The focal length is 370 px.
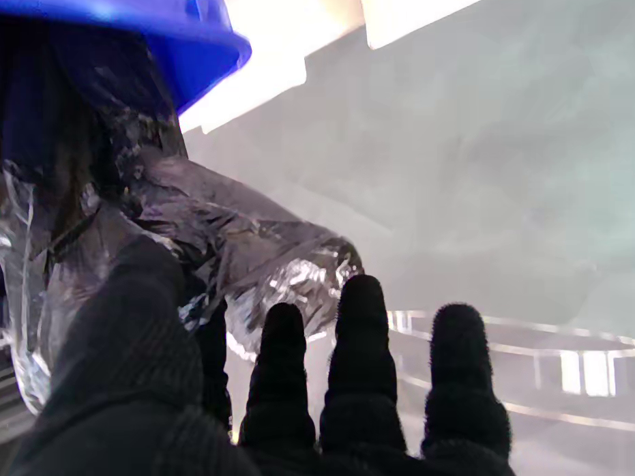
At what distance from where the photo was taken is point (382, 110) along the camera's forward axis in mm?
621

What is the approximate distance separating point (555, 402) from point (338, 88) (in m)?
0.558

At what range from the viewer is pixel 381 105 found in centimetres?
62.1

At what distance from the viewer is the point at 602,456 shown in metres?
0.480

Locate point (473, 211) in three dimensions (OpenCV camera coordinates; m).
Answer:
(0.220, -0.037, 0.561)

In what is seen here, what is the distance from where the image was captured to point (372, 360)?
12.1cm

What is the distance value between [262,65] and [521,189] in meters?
0.509

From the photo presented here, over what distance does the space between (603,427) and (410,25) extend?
0.583m

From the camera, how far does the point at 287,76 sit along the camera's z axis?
699mm

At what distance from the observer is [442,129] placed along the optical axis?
1.887 feet

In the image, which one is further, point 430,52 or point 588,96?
point 430,52

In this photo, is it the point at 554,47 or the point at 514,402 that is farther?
the point at 514,402

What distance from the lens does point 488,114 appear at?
1.761ft

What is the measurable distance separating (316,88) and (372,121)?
0.126m

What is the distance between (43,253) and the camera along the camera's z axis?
5.35 inches

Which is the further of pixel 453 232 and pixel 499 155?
pixel 453 232

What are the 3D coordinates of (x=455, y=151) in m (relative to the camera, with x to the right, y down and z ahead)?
(0.196, -0.125, 0.569)
